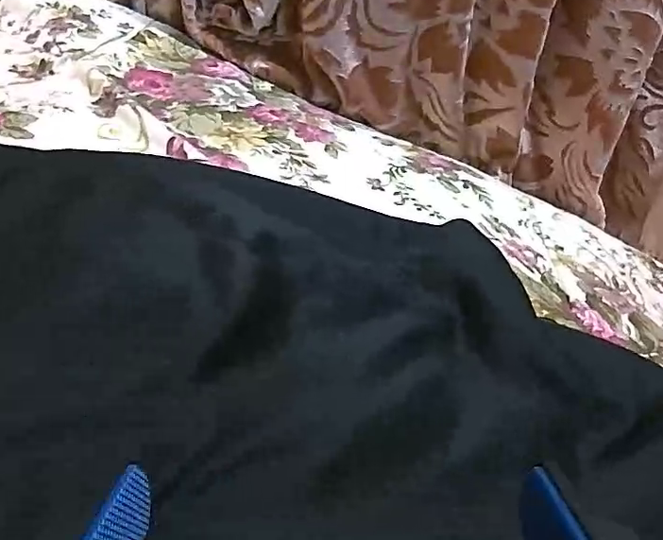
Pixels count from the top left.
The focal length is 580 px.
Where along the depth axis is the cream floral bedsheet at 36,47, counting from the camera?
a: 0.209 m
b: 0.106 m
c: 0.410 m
c
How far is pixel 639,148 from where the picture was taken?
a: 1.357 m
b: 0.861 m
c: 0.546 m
c
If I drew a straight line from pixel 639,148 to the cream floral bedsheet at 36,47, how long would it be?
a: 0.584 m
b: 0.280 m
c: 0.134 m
a
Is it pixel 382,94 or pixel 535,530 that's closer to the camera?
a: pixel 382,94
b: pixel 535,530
b
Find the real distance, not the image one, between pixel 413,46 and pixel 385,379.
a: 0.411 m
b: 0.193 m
a
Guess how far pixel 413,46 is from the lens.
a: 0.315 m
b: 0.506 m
b
